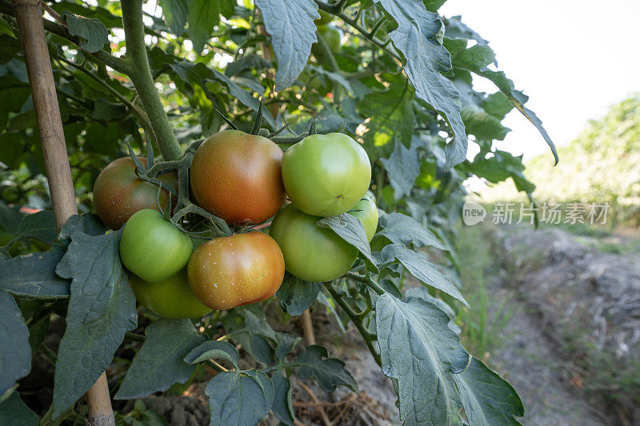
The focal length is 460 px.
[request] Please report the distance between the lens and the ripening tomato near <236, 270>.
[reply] About 33.3 centimeters
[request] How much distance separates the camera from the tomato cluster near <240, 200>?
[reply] About 34.1 centimeters
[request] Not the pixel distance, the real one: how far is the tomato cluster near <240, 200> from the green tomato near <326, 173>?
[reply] About 6.9 centimeters
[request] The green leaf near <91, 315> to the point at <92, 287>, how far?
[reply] About 1.9 centimeters
